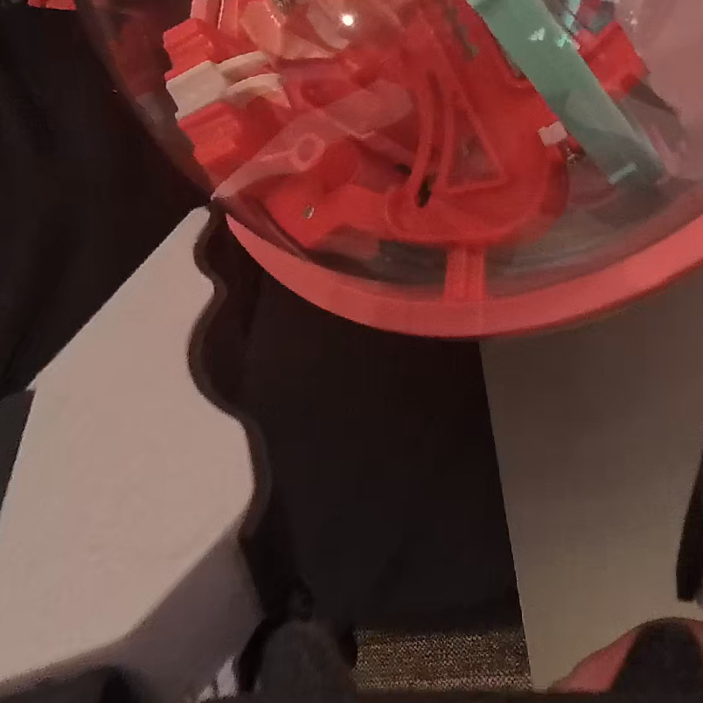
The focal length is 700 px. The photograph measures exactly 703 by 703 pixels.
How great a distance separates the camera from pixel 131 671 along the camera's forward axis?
0.225ft

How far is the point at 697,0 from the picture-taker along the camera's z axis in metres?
0.074

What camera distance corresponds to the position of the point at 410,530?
31.9cm

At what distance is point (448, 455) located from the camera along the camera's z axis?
29.2 cm

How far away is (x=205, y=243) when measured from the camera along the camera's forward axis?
11.8 centimetres

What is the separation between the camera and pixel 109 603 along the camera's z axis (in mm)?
71
